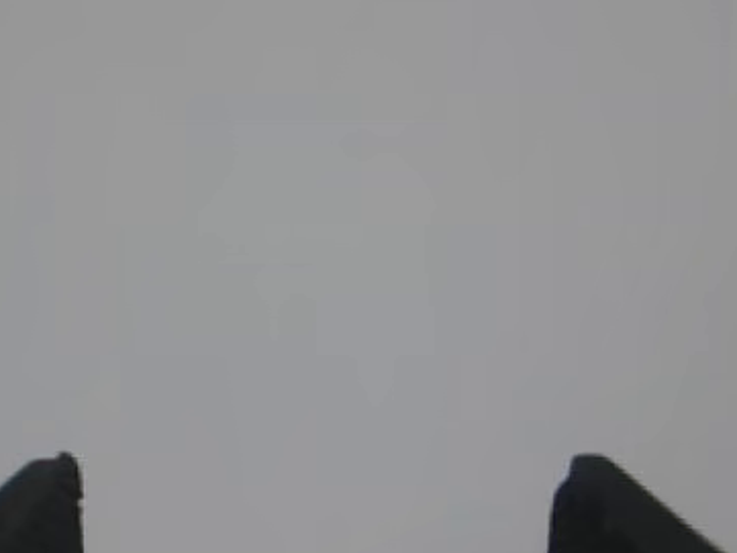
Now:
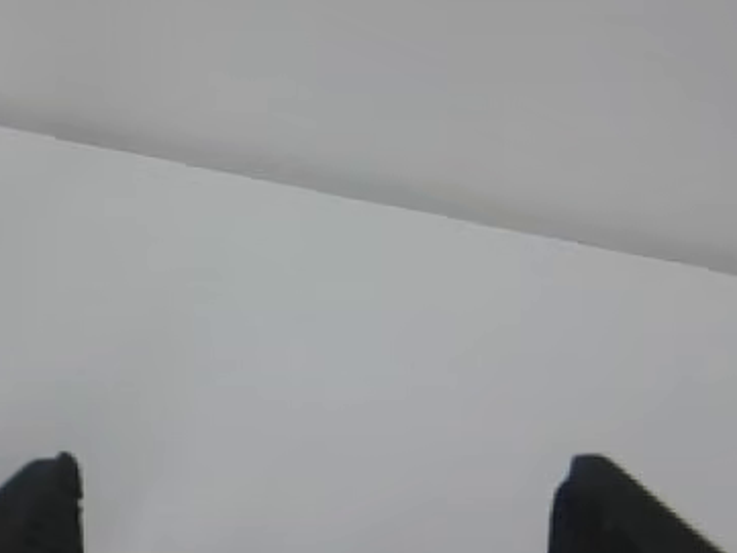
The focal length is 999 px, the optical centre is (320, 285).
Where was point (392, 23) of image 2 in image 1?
out of view
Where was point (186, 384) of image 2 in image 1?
out of view
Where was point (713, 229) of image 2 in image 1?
out of view
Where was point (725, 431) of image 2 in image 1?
out of view
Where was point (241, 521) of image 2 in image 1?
out of view
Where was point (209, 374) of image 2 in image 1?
out of view
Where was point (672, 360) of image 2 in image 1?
out of view
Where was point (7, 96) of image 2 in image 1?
out of view
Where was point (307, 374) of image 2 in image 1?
out of view
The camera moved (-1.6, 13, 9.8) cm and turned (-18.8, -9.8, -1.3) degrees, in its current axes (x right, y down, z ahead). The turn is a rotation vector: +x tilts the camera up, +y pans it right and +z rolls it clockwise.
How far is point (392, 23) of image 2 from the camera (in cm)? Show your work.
In image 1: out of view, so can't triangulate
Depth ≈ 43.8 cm
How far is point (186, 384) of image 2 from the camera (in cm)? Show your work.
In image 1: out of view, so can't triangulate
Depth ≈ 36.1 cm
